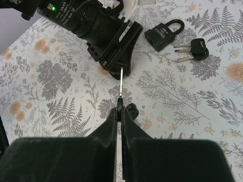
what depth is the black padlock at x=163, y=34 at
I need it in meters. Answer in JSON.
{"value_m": 0.334}
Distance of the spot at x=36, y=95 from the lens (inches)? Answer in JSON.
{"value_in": 17.0}
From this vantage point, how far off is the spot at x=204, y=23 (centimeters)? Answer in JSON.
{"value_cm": 33.9}
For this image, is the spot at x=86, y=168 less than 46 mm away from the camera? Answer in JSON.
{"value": true}
